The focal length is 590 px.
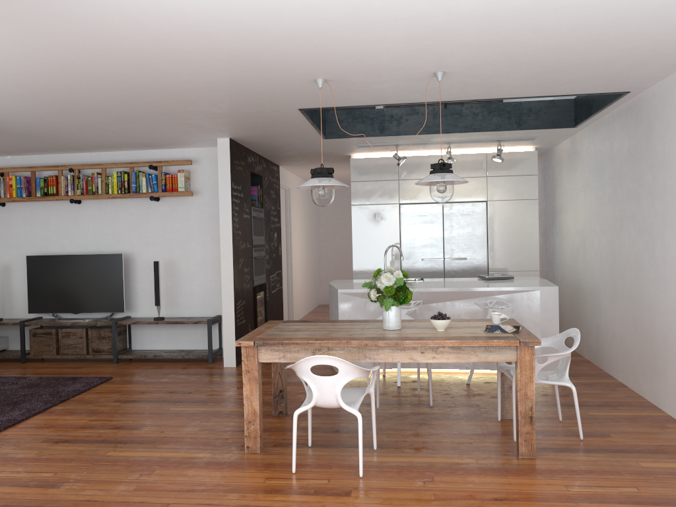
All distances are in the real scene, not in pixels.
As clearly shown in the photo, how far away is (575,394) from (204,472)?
2.43 meters

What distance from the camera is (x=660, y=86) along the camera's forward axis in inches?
174

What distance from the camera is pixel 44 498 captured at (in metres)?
3.18

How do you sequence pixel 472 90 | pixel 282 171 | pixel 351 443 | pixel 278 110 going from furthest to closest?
pixel 282 171
pixel 278 110
pixel 472 90
pixel 351 443

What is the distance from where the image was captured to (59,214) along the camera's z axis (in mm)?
7209

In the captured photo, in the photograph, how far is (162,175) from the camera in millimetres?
6864

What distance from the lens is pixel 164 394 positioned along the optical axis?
533cm

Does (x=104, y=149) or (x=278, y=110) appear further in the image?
(x=104, y=149)

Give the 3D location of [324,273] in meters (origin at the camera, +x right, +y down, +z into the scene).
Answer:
(-0.29, 0.43, 12.47)

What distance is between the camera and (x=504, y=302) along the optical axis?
18.3 ft

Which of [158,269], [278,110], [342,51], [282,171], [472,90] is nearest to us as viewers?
[342,51]

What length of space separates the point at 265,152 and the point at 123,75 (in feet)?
11.8

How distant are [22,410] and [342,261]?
8134 millimetres

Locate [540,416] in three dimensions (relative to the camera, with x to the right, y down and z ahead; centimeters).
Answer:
(152, 123, 440)

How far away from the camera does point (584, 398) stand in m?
4.87

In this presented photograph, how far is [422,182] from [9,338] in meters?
5.90

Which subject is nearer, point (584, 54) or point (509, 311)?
point (584, 54)

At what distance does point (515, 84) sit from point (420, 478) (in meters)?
2.91

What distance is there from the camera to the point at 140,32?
3134mm

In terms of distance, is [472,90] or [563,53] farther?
[472,90]

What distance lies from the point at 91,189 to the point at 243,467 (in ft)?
15.3

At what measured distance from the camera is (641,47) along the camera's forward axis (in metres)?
3.60

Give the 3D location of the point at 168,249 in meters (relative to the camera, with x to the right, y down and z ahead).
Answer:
(-2.05, -0.05, 7.05)
